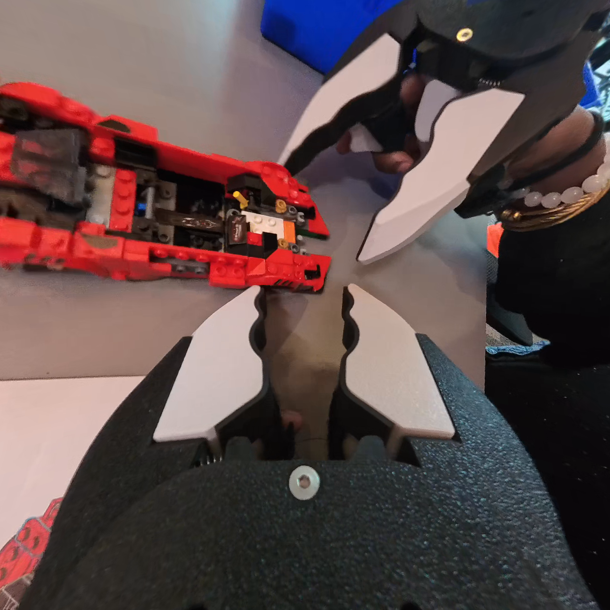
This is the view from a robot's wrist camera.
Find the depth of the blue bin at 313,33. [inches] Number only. 7.6
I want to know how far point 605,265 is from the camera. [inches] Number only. 7.4
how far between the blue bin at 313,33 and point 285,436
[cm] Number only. 27.9
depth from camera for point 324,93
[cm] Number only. 14.1
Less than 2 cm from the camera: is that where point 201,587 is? no
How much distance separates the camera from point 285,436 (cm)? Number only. 13.4
